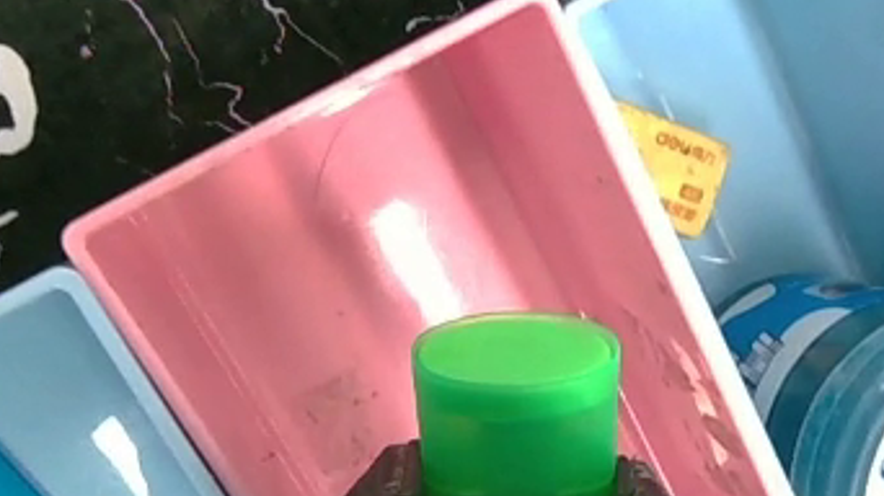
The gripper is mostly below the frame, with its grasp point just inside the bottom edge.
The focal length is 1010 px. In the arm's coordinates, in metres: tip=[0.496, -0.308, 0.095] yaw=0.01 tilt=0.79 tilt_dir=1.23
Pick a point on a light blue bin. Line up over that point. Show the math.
Light blue bin: at (831, 34)
Going straight down, the gripper lands at: (525, 472)
Gap right in the picture: about 0.081 m
Gap up in the picture: about 0.075 m
Picture right, in the arm's axes = (cos(yaw), sin(yaw)) = (cos(0.01), sin(0.01)) = (1.000, 0.010)
Picture up, in the arm's axes = (-sin(yaw), cos(yaw)) = (-0.010, 1.000)
Move = gap right * picture right + gap up * picture up = 0.081 * (1.000, 0.010) + 0.075 * (-0.010, 1.000) = (0.080, 0.076) m
New position = tip + move = (0.496, -0.308) + (0.080, 0.076) = (0.576, -0.232) m
Distance to move = sqrt(0.080^2 + 0.076^2) = 0.110 m
Lined up to begin with (within 0.02 m)? 0.110 >= 0.02, so no
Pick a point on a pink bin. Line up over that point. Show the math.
Pink bin: at (458, 179)
Going straight down, the gripper lands at: (525, 472)
Gap right in the picture: about 0.008 m, ignoring height (the point only appears left of the landing spot because of the viewpoint)
Gap up in the picture: about 0.045 m
Picture right, in the arm's axes = (cos(yaw), sin(yaw)) = (cos(0.01), sin(0.01)) = (1.000, 0.010)
Picture up, in the arm's axes = (-sin(yaw), cos(yaw)) = (-0.010, 1.000)
Move = gap right * picture right + gap up * picture up = 0.008 * (1.000, 0.010) + 0.045 * (-0.010, 1.000) = (0.008, 0.045) m
New position = tip + move = (0.496, -0.308) + (0.008, 0.045) = (0.504, -0.263) m
Distance to move = sqrt(0.008^2 + 0.045^2) = 0.046 m
Lined up to begin with (within 0.02 m)? 0.046 >= 0.02, so no
